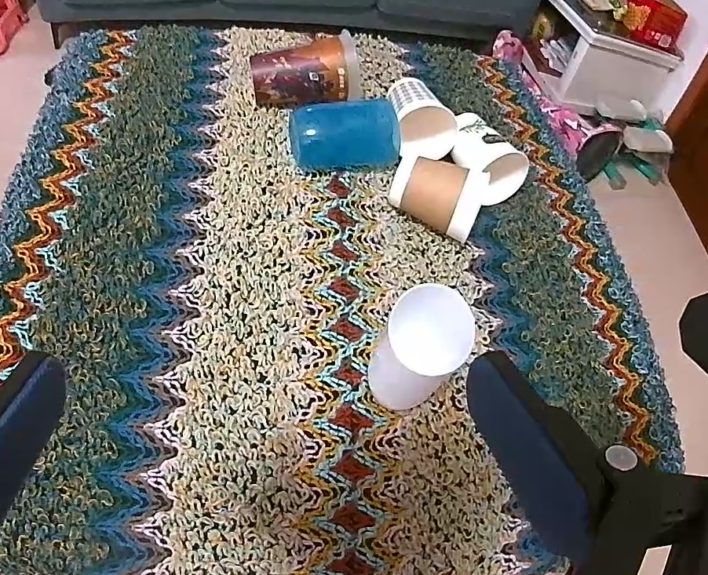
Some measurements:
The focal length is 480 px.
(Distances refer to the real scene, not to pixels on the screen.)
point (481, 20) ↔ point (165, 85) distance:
1471 millimetres
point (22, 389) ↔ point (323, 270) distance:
339 millimetres
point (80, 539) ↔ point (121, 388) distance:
119 millimetres
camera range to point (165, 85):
490 millimetres
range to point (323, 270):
414 millimetres
